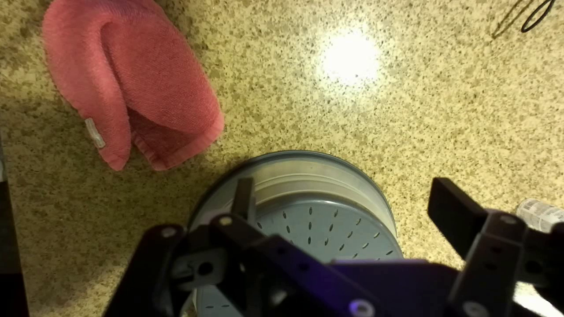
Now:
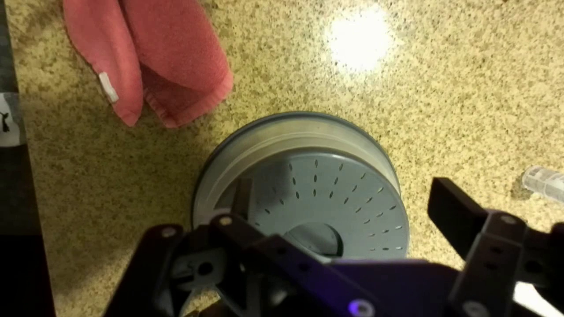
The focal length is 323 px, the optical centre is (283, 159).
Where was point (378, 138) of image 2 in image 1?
[372, 175]
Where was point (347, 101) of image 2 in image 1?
[340, 139]
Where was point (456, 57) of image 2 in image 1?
[448, 93]
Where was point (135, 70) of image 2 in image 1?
[122, 116]
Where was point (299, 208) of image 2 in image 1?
hidden
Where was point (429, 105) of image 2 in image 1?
[422, 140]
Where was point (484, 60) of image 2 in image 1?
[475, 95]
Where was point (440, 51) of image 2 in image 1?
[432, 88]
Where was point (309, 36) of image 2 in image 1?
[301, 75]
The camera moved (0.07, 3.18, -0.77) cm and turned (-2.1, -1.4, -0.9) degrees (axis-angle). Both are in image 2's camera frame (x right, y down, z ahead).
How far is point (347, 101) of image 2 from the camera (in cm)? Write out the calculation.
In image 1: (340, 139)
Lens distortion: small
Without the rotation = (340, 139) rotated by (2.1, 1.4, 0.9) degrees = (349, 128)
Disparity in y = 128 - 101 = 27 px
Pixels from centre = 128 - 159 = -31 px
Depth = (focal length * move down - pixels from centre * move ahead) / disparity = (323 * 3.18 - (-31) * (-0.77)) / 27 = (1027.14 - 23.87) / 27 = 1003.27 / 27 = 37.2 cm
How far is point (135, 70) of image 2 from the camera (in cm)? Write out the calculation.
In image 1: (122, 116)
Lens distortion: small
Without the rotation = (122, 116) rotated by (2.1, 1.4, 0.9) degrees = (132, 102)
Disparity in y = 102 - 70 = 32 px
Pixels from centre = 102 - 159 = -57 px
Depth = (focal length * move down - pixels from centre * move ahead) / disparity = (323 * 3.18 - (-57) * (-0.77)) / 32 = (1027.14 - 43.89) / 32 = 983.25 / 32 = 30.7 cm
